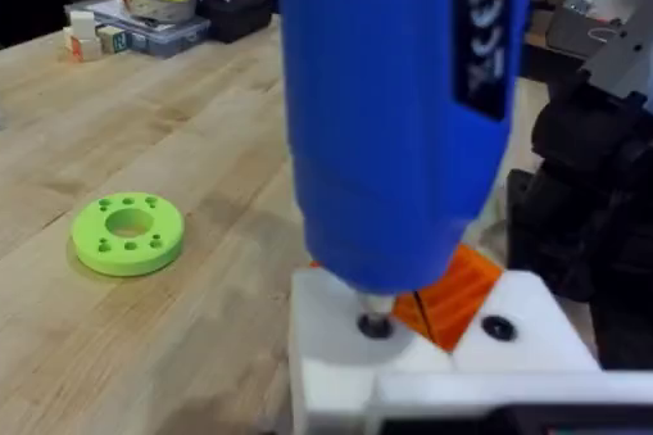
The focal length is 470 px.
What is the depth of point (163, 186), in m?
0.458
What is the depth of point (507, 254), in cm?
44.4
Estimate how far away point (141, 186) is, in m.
0.453
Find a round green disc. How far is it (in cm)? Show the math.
Pixel: (128, 225)
Edges: (72, 234), (182, 234)
Span in pixels = 182 - 72 = 110 px
Real span ≈ 8.4 cm
Depth = focal length * real span / span in pixels = 470 * 8.4 / 110 = 35.9 cm
